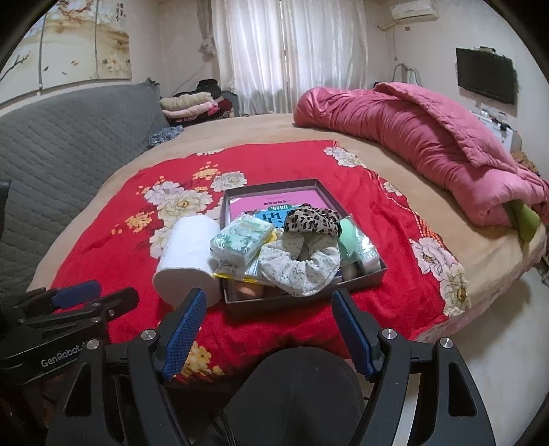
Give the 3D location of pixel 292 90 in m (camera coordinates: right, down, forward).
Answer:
(0.300, -1.972, 2.405)

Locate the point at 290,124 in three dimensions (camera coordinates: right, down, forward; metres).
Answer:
(0.129, -0.717, 1.240)

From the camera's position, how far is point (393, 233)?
0.358 m

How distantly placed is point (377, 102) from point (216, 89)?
2198 millimetres

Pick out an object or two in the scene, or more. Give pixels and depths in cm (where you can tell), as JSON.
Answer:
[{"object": "pale floral scrunchie", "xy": [301, 270], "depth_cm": 22.7}, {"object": "red flowered blanket", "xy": [394, 213], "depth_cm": 41.1}, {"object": "tissue pack", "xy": [242, 238], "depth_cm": 25.6}, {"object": "white paper roll", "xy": [188, 261], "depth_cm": 24.6}, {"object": "rolled pink quilt", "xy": [429, 137], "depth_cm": 49.4}, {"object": "grey quilted headboard", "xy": [68, 137]}]

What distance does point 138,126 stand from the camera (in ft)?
3.784

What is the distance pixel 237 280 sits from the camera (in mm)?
250

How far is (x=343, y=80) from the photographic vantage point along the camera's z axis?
2.376 m

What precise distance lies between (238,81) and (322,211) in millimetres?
2855

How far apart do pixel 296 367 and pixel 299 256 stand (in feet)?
0.440

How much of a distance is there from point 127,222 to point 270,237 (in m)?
0.422

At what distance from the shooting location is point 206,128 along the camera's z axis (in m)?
1.414

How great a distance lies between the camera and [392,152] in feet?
2.561

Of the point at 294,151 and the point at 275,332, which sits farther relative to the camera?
the point at 294,151

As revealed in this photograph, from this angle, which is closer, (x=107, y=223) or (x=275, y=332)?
(x=275, y=332)

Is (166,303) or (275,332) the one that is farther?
(166,303)

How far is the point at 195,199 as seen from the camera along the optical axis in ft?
1.739

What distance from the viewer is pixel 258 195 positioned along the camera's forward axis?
1.608ft
